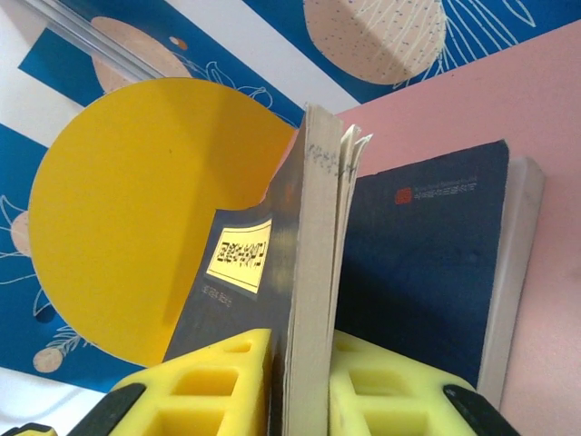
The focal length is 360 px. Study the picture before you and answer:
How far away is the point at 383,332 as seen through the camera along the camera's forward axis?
12.4cm

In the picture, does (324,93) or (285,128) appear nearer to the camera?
(285,128)

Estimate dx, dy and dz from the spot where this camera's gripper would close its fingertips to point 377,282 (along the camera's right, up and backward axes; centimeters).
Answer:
(3.2, 0.9, -4.1)

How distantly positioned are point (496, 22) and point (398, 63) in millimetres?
121

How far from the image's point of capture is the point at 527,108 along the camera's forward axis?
4.55 inches

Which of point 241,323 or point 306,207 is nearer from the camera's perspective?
point 306,207

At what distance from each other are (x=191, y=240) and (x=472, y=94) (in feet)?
0.606

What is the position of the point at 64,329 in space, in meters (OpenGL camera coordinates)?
(-0.461, -0.229, -0.728)

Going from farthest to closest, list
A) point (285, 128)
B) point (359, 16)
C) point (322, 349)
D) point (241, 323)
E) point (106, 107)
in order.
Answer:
1. point (359, 16)
2. point (285, 128)
3. point (106, 107)
4. point (241, 323)
5. point (322, 349)

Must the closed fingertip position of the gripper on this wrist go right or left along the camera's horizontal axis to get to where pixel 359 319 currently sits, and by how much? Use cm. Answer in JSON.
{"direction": "right", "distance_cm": 2.6}

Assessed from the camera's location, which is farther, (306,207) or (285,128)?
(285,128)

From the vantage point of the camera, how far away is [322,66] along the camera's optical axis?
19.91 inches

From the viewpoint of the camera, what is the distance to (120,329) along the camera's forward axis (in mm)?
223

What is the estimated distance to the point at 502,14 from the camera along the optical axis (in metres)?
0.321

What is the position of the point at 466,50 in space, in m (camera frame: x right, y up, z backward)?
(0.187, 0.177, -0.373)

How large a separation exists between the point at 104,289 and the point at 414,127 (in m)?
0.199

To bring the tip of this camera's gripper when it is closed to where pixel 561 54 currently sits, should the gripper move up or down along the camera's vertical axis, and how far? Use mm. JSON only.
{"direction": "up", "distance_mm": 87}

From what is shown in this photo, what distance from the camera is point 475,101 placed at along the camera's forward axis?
0.450ft

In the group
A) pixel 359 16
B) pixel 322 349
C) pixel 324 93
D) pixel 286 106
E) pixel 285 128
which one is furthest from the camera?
pixel 286 106

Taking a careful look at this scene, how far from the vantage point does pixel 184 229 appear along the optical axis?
24.1 centimetres

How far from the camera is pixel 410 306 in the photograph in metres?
0.118

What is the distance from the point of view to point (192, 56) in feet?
2.109

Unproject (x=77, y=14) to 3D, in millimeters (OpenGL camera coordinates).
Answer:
(-410, 395, -686)

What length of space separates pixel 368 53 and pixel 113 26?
511 mm

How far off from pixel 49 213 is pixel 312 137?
7.77 inches

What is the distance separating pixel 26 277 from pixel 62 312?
623 millimetres

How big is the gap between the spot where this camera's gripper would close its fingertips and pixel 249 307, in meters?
0.047
